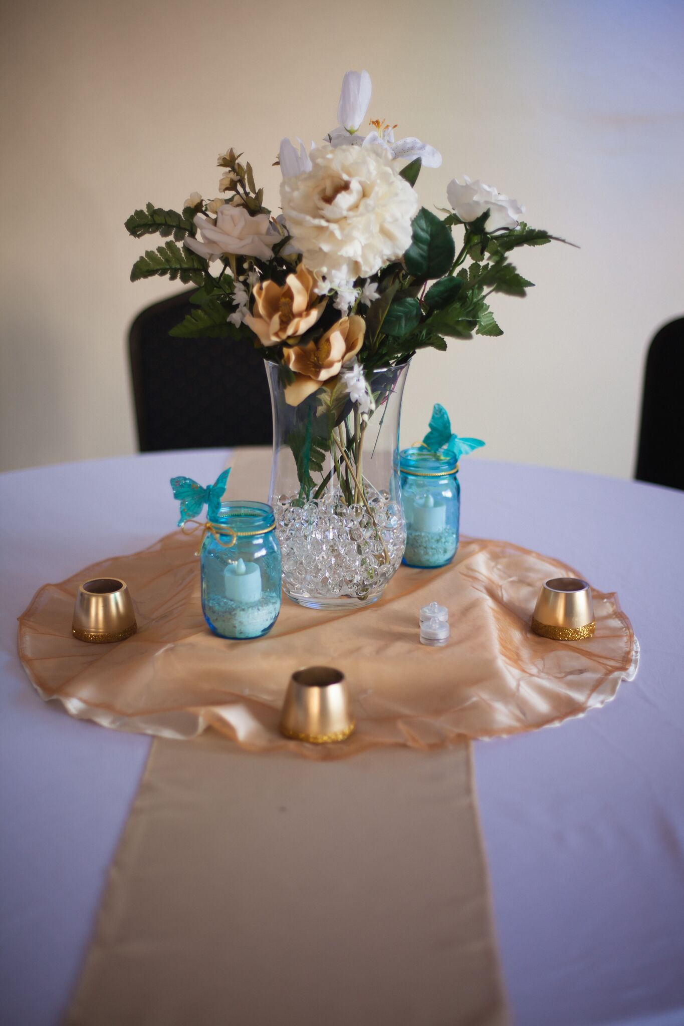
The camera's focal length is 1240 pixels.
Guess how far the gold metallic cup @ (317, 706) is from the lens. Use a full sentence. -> The distance from the camera to the gold metallic cup @ (317, 706) is 1135 mm.
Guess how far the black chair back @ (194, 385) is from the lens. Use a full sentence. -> The distance from the camera to the black chair back @ (194, 385) is 2489 mm.
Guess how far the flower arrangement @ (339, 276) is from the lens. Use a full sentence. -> The distance from the camera to the flower arrangement @ (339, 276) is 1174 mm.
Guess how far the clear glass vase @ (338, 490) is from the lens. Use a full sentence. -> The distance from the camera to the clear glass vase @ (338, 490) is 1355 mm.
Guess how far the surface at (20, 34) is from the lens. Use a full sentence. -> The distance from the camera to the surface at (20, 34) is 2955 mm.
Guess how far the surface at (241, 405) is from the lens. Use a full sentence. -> The distance from the camera to the surface at (241, 405) is 2501 mm.
